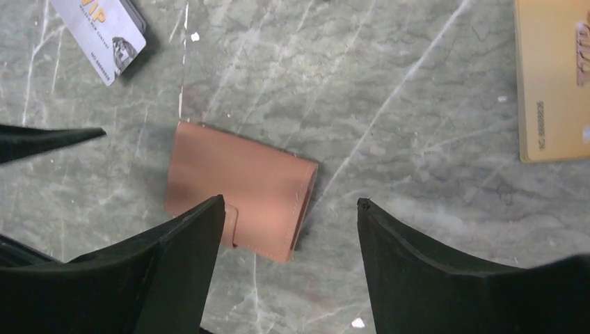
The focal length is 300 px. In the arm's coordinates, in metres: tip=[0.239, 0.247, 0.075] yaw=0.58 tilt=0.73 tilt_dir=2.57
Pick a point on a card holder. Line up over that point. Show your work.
Card holder: pixel (263, 179)
Going straight down, the gripper lands at: (325, 173)
Offset right in the picture ≈ -0.036 m
Offset up in the picture ≈ -0.003 m
Picture right, in the arm's axes = (cos(yaw), sin(yaw)) = (cos(0.58), sin(0.58)) = (0.836, 0.548)
Picture up, in the arm's axes = (-sin(yaw), cos(yaw)) = (-0.548, 0.836)
Move = offset right * picture right + offset up * picture up = -0.036 * (0.836, 0.548) + (-0.003) * (-0.548, 0.836) = (-0.028, -0.022) m
Goal = tip + move = (0.239, 0.247) + (-0.028, -0.022) = (0.211, 0.225) m
Distance to move = sqrt((-0.028)^2 + (-0.022)^2) = 0.036 m
Lined up to begin with (within 0.02 m)? 0.036 >= 0.02, so no
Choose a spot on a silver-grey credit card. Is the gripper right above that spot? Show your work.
Silver-grey credit card: pixel (103, 27)
Going straight down, the gripper lands at: (325, 173)
Offset right in the picture ≈ -0.169 m
Offset up in the picture ≈ 0.103 m
Picture right, in the arm's axes = (cos(yaw), sin(yaw)) = (cos(0.58), sin(0.58)) = (0.836, 0.548)
Picture up, in the arm's axes = (-sin(yaw), cos(yaw)) = (-0.548, 0.836)
Move = offset right * picture right + offset up * picture up = -0.169 * (0.836, 0.548) + 0.103 * (-0.548, 0.836) = (-0.198, -0.007) m
Goal = tip + move = (0.239, 0.247) + (-0.198, -0.007) = (0.041, 0.240) m
Distance to move = sqrt((-0.198)^2 + (-0.007)^2) = 0.198 m
Lined up (within 0.02 m)? 0.198 >= 0.02, so no
